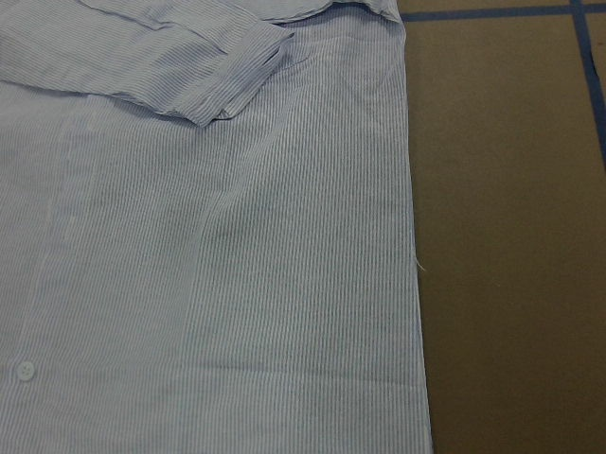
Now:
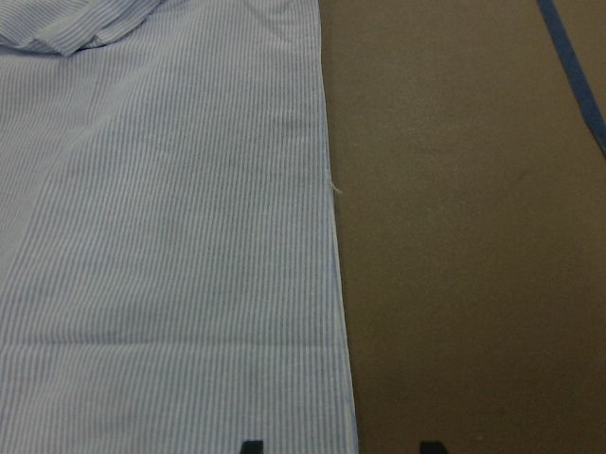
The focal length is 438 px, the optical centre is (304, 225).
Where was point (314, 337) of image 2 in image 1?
[403, 378]
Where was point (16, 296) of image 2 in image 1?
[191, 331]
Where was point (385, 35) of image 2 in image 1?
[461, 123]
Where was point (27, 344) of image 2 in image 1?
[203, 367]
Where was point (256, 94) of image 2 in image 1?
[355, 173]
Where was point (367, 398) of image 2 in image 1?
[439, 423]
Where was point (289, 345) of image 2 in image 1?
[385, 382]
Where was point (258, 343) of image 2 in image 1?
[364, 379]
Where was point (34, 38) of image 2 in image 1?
[174, 109]
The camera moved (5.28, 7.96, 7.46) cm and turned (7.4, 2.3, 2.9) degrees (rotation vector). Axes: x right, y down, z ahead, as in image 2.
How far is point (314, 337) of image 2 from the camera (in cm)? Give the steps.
Same point in image 1: (403, 378)
Lens distortion: small
Without the rotation = (403, 378) rotated by (-7.4, -2.3, -2.9) degrees = (399, 438)
Disparity in y = 438 - 337 = 101 px
Pixels from centre = 438 - 225 = 213 px
Depth = (focal length * move down - pixels from centre * move ahead) / disparity = (438 * 7.96 - 213 * 7.46) / 101 = (3486.48 - 1588.98) / 101 = 1897.5 / 101 = 18.8 cm
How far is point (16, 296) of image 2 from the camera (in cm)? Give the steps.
Same point in image 1: (191, 331)
Lens distortion: small
Without the rotation = (191, 331) rotated by (-7.4, -2.3, -2.9) degrees = (174, 401)
Disparity in x = 174 - 16 = 158 px
Pixels from centre = 174 - 304 = -130 px
Depth = (focal length * move right - pixels from centre * move ahead) / disparity = (438 * 5.28 - (-130) * 7.46) / 158 = (2312.64 - (-969.8)) / 158 = 3282.44 / 158 = 20.8 cm
